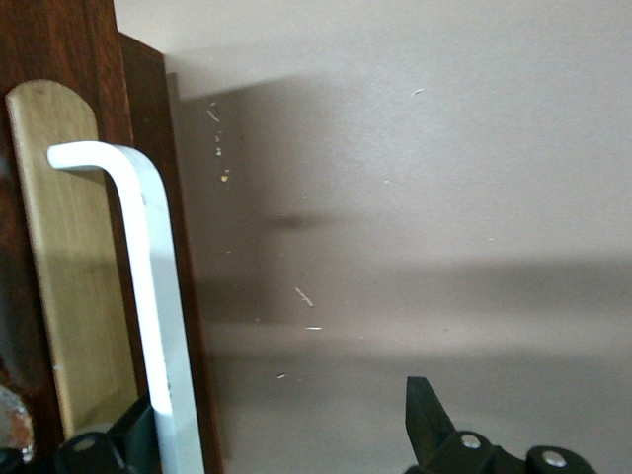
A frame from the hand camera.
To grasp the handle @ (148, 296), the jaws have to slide left.
